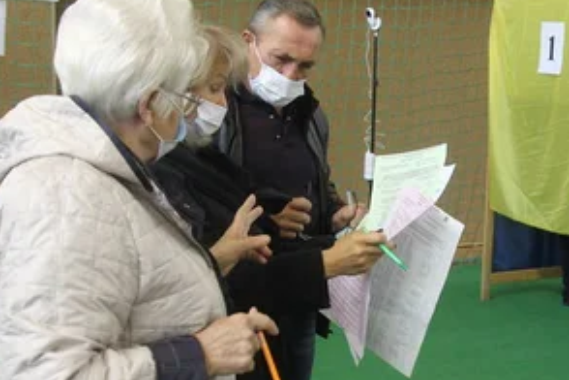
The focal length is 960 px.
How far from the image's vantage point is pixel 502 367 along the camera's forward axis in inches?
165

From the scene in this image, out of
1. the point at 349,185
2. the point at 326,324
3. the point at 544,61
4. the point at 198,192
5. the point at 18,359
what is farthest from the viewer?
the point at 349,185

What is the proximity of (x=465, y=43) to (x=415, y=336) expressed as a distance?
5.20 m

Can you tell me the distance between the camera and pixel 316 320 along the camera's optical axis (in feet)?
6.87

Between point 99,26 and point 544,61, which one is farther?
point 544,61

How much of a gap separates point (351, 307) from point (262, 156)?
0.35 metres

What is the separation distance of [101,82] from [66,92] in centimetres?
7

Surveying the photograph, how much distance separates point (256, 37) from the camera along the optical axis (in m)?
1.98

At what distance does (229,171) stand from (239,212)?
13cm

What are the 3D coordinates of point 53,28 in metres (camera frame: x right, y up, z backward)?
(-1.24, 0.87, -5.40)

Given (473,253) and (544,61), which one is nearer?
(544,61)

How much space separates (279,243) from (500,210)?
3.63 metres

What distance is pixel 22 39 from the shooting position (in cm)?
536

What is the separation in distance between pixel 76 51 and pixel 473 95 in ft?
19.2

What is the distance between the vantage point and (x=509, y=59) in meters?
5.20

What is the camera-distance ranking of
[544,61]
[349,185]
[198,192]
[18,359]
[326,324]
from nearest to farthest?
[18,359] < [198,192] < [326,324] < [544,61] < [349,185]

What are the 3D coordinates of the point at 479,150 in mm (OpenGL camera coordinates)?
(1396, 287, -6804)

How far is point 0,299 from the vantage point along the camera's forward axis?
1.09 m

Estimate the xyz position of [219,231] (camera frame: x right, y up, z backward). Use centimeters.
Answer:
(-11, -8, -173)

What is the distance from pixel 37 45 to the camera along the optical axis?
17.7 ft

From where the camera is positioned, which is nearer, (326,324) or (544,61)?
(326,324)

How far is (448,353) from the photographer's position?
4.39m

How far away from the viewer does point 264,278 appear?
1.78 m
